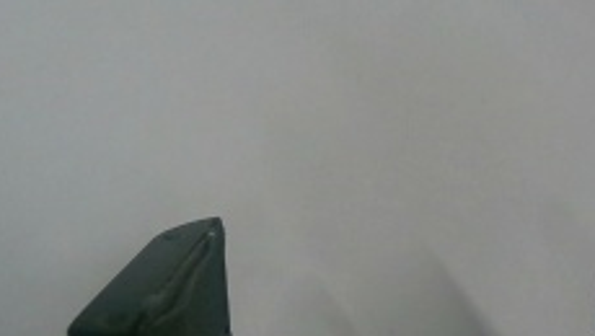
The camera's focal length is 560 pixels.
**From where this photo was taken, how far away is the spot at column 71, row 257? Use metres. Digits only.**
0.129

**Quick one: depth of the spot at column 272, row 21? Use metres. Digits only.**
0.165

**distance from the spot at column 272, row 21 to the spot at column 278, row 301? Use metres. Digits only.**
0.081

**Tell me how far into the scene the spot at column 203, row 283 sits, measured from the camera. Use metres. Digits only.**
0.085

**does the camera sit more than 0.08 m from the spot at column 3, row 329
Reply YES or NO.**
YES.

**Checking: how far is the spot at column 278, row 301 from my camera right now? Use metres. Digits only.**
0.127

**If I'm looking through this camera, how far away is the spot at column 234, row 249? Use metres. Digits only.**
0.132

